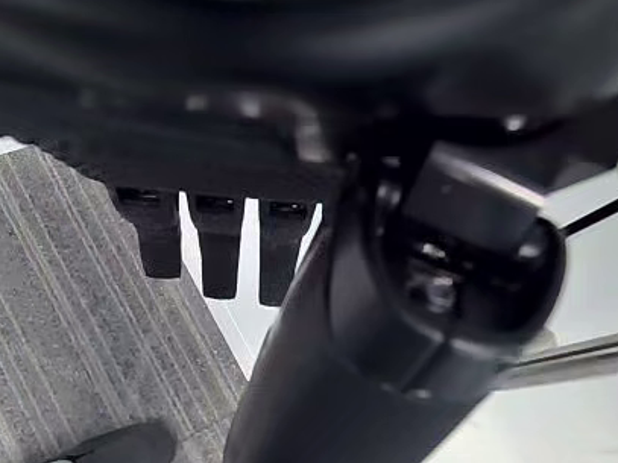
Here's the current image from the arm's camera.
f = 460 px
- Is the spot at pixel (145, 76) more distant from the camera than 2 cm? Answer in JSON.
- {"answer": true}
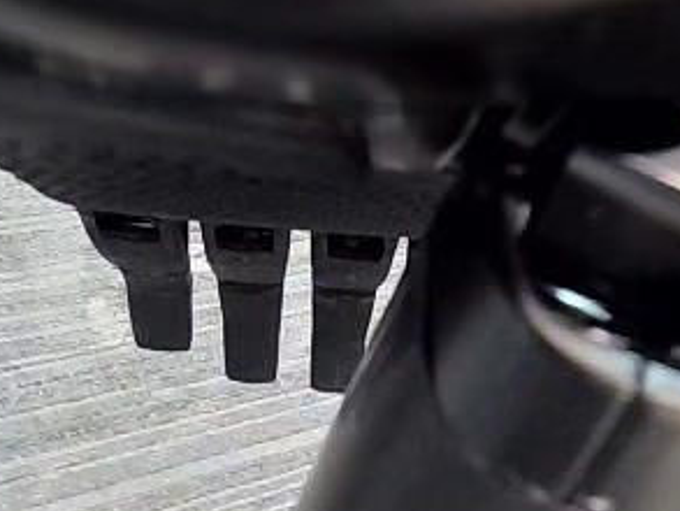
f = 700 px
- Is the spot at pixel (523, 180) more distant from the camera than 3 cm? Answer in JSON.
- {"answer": true}
